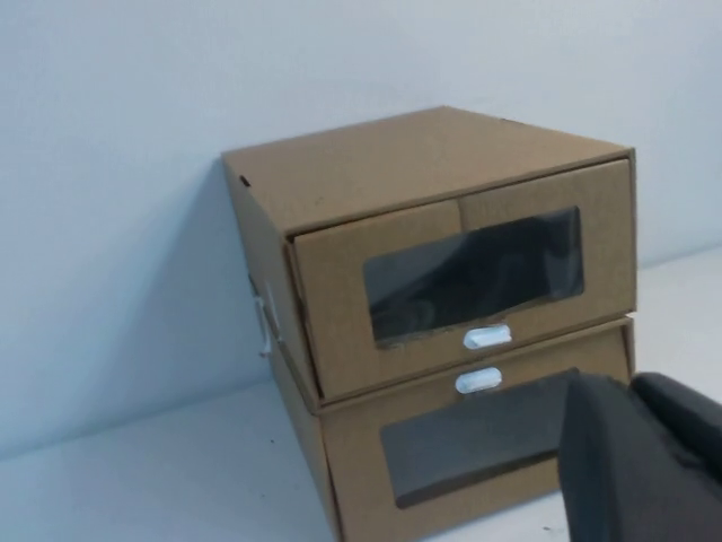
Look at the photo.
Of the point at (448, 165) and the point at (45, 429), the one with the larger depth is the point at (45, 429).
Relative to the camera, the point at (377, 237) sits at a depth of 19 in.
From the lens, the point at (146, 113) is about 28 in away.
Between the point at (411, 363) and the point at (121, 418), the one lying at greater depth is the point at (121, 418).
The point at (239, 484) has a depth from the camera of 26 in.
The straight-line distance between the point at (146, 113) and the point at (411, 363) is 16 in.
